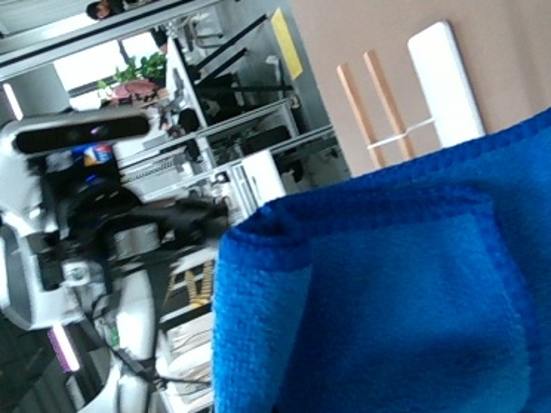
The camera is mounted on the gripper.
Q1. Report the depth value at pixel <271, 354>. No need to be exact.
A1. The camera is 0.13 meters from pixel <271, 354>.

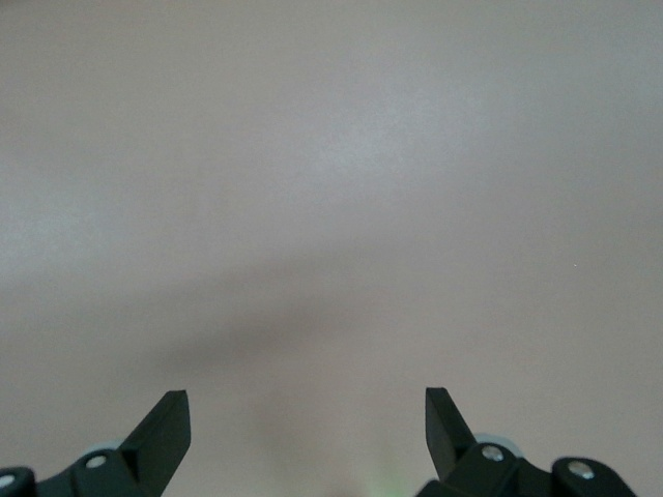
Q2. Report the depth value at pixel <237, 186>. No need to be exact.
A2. The camera is 0.62 meters from pixel <237, 186>.

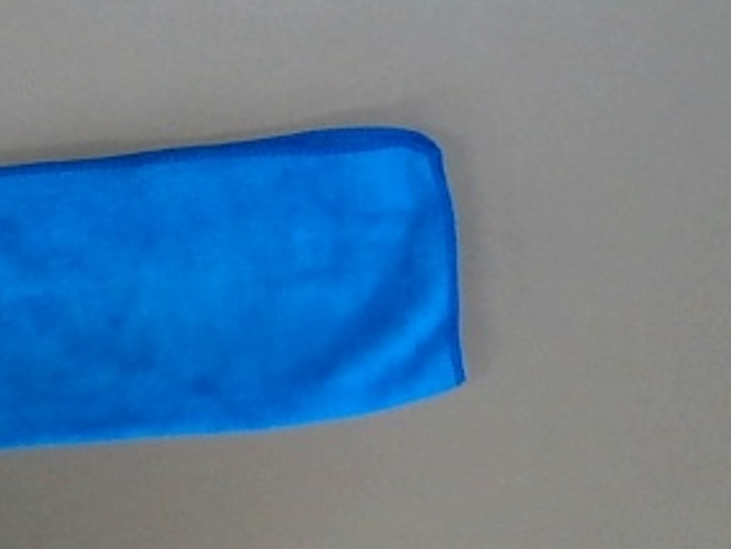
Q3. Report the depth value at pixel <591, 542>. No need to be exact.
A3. The camera is 0.56 meters from pixel <591, 542>.

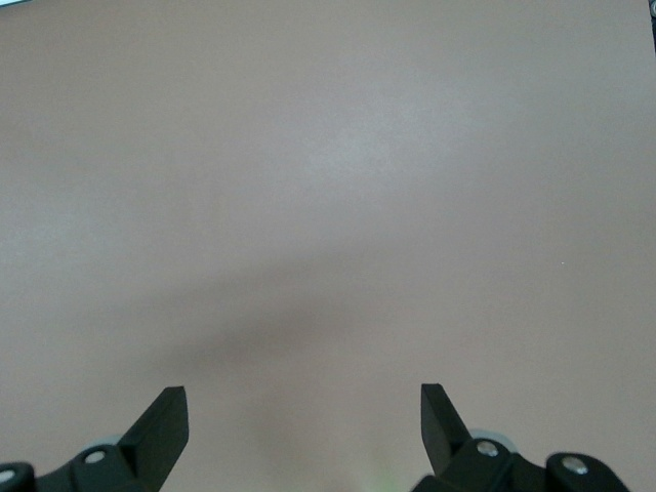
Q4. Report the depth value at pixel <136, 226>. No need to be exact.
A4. The camera is 0.64 meters from pixel <136, 226>.

